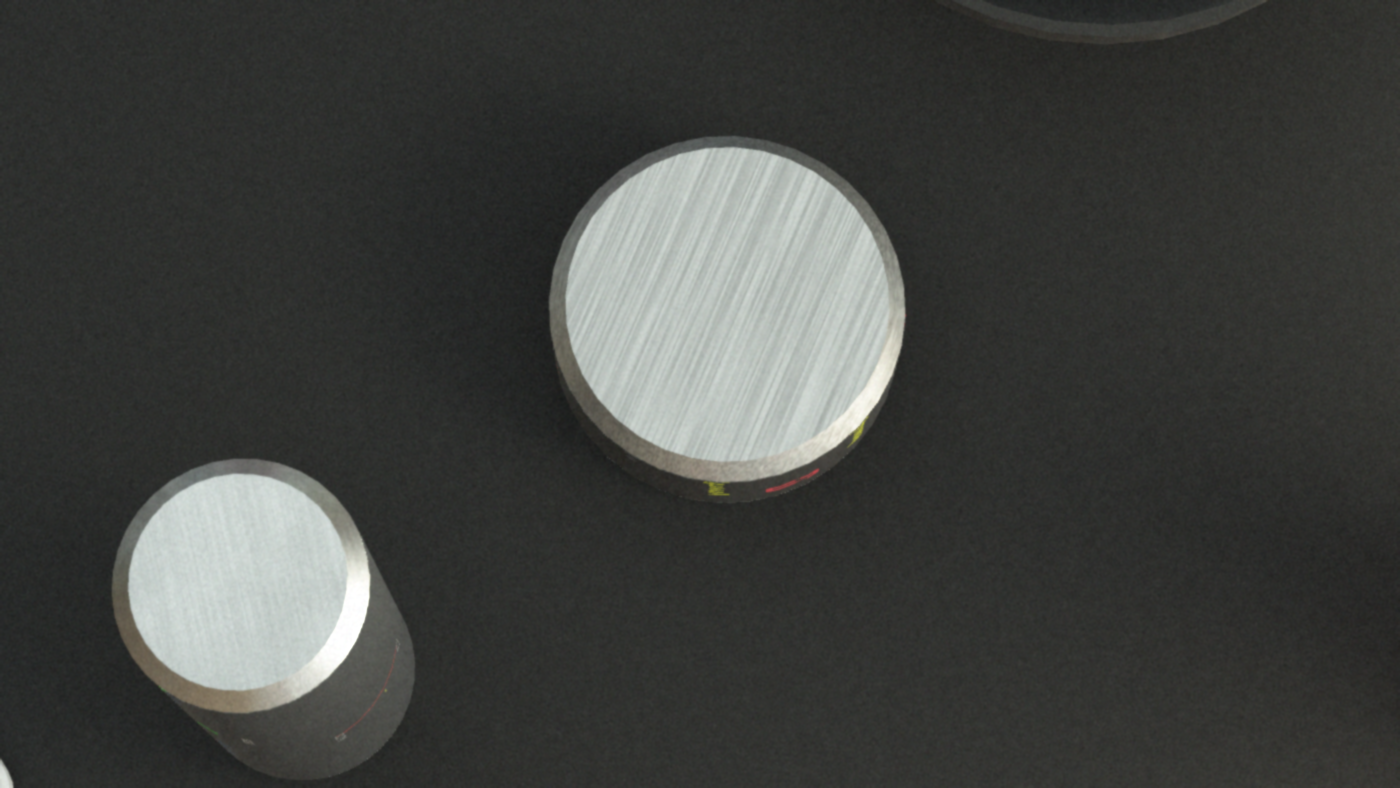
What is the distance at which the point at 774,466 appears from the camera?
83.2cm

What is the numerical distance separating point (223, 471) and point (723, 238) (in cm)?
16.2

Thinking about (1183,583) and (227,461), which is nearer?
(227,461)

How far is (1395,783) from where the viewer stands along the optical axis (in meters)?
0.849

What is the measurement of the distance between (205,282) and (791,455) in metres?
0.156

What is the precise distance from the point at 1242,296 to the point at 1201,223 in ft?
0.069

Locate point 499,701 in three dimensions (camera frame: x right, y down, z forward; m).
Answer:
(-0.048, 0.074, 0.853)

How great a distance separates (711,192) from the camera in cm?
84.4

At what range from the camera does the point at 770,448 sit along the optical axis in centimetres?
83.1

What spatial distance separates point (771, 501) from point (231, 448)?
0.133m

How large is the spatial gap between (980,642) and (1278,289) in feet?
0.381

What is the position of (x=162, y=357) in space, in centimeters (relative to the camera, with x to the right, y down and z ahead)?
(-13.3, -0.9, 87.1)

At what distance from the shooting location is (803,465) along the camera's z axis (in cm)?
83.5

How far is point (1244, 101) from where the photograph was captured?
88.6 centimetres

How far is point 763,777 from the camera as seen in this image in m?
0.849

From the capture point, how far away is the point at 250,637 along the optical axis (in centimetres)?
72.1

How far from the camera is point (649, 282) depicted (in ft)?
2.754

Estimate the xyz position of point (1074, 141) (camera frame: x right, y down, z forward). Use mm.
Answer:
(94, -63, 884)

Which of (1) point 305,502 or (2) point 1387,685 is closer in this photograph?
(1) point 305,502

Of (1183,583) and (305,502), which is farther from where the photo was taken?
(1183,583)

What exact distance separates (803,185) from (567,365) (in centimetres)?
7.1
